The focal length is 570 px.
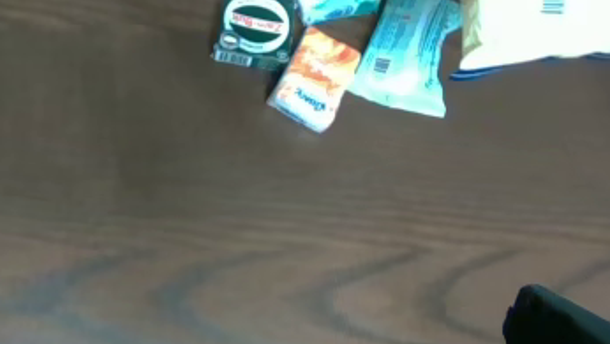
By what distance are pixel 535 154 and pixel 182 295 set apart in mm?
329

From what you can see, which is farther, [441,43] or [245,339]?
[441,43]

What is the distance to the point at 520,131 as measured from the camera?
0.538 m

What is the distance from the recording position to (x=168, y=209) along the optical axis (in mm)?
436

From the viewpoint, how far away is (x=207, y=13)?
1.591 ft

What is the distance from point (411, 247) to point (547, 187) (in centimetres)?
14.0

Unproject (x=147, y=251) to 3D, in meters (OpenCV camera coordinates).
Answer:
(-0.119, 0.059, 0.424)

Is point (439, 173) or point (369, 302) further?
point (439, 173)

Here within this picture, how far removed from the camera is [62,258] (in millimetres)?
406

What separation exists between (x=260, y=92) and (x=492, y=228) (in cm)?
22.3

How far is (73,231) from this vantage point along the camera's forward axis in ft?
1.353

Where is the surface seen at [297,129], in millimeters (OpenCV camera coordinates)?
(-8, -36, 480)

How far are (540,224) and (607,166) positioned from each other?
9.3 cm

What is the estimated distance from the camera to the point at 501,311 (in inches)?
19.22

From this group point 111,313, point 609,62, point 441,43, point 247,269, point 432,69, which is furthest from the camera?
point 609,62

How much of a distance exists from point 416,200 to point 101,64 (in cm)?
28.3

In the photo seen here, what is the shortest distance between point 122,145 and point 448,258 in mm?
276

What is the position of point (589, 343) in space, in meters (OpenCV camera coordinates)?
(0.037, 0.022, 0.082)

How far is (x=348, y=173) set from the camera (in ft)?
1.584

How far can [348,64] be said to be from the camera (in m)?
0.477

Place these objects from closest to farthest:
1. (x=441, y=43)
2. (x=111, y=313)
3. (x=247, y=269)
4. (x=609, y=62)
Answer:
1. (x=111, y=313)
2. (x=247, y=269)
3. (x=441, y=43)
4. (x=609, y=62)

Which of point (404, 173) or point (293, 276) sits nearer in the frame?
point (293, 276)

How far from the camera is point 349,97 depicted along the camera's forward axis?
0.501 meters
